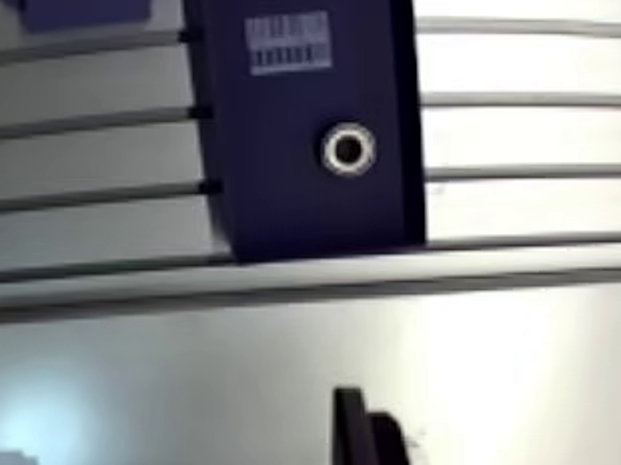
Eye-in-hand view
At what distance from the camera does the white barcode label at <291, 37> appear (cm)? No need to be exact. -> 45 centimeters.
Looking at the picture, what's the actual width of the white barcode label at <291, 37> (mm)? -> 50 millimeters.
